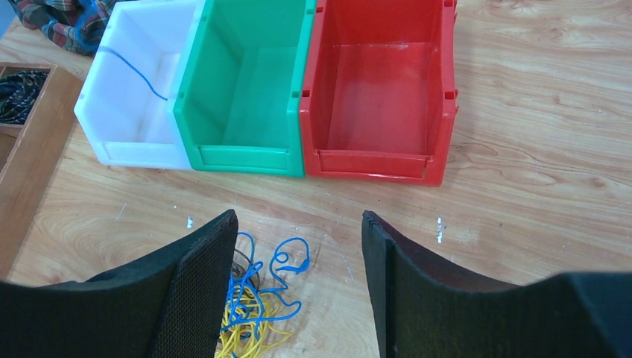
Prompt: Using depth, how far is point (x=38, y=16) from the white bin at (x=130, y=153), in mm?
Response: 330 millimetres

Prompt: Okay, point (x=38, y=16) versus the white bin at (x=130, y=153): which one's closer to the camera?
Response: the white bin at (x=130, y=153)

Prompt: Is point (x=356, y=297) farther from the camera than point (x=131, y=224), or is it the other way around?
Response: point (x=131, y=224)

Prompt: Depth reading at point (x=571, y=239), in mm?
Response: 261 millimetres

